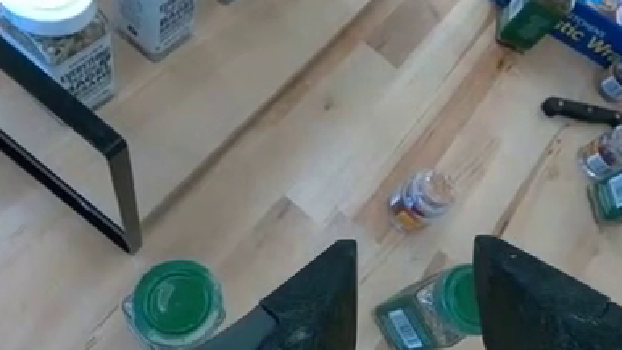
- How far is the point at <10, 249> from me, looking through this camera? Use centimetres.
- 36.3 centimetres.
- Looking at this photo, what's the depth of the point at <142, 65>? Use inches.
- 15.4 inches.
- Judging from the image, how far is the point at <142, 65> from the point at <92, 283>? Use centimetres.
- 15.6 centimetres.
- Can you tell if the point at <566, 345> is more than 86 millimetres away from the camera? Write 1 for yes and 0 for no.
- 0
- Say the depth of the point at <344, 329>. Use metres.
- 0.085 metres.
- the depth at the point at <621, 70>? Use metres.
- 0.554 metres.
